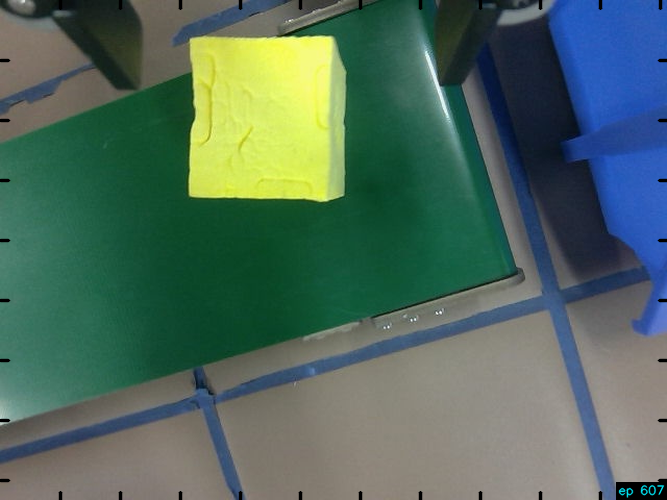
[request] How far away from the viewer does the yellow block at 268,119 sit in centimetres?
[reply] 17.3 cm
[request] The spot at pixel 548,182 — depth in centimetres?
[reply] 30.2 cm
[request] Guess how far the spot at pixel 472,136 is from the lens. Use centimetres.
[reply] 23.8 cm
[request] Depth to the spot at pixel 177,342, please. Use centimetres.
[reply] 25.6 cm
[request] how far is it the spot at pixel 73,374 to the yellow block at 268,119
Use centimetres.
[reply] 18.7 cm
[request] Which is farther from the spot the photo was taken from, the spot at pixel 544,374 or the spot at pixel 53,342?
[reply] the spot at pixel 544,374
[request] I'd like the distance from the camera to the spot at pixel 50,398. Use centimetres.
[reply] 26.5 cm
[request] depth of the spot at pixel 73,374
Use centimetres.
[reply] 26.3 cm
